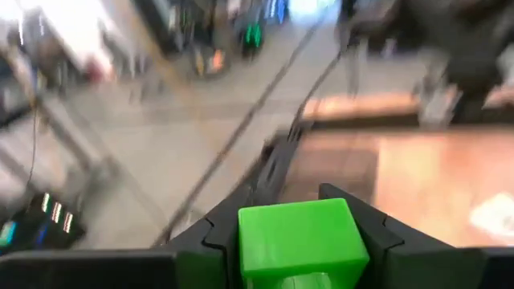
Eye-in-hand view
Operator: how far from the green brick near (299,242) are the gripper tips right now
A: 0.021 meters B: 0.010 meters C: 0.004 meters D: 0.044 meters
Robot: D
